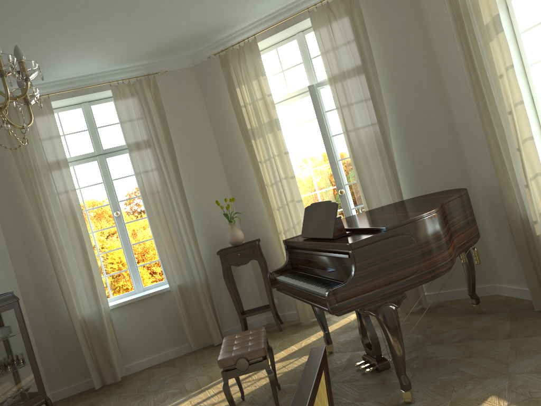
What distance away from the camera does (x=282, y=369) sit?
14.4ft

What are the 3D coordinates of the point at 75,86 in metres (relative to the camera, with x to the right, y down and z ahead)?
(-2.36, -1.41, 5.67)

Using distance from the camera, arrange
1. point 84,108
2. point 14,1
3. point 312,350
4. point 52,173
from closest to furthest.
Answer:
point 312,350 → point 14,1 → point 52,173 → point 84,108

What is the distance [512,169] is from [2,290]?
5.34 m

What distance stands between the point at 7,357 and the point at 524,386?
14.7ft

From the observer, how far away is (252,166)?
5.67 m

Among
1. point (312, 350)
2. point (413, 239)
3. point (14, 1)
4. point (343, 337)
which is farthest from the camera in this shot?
point (343, 337)

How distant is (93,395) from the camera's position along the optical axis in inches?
206

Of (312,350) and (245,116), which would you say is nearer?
(312,350)

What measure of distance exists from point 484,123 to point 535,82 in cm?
59

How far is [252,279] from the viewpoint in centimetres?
612

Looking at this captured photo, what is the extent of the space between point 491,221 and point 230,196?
3.09m

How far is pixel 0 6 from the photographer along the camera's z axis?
3.66m

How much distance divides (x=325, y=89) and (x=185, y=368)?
3541 millimetres

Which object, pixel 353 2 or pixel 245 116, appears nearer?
pixel 353 2

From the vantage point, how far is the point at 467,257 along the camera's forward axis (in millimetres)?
4345

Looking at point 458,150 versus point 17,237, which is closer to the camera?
point 458,150

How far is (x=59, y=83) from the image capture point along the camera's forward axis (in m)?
5.58

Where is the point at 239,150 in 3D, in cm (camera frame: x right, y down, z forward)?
(-40, -67, 596)

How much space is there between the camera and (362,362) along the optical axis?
3930 mm

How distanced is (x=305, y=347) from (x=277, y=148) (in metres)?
2.25

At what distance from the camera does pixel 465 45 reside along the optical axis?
403 cm

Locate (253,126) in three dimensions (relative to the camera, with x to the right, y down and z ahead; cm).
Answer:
(-21, -92, 564)
